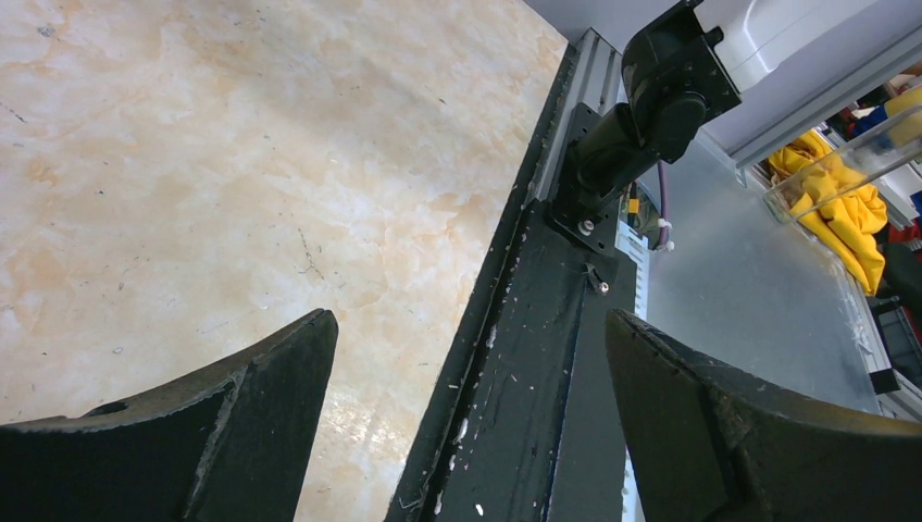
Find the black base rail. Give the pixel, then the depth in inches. (545, 381), 12 inches
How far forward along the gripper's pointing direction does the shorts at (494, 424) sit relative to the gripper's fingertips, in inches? not in frame
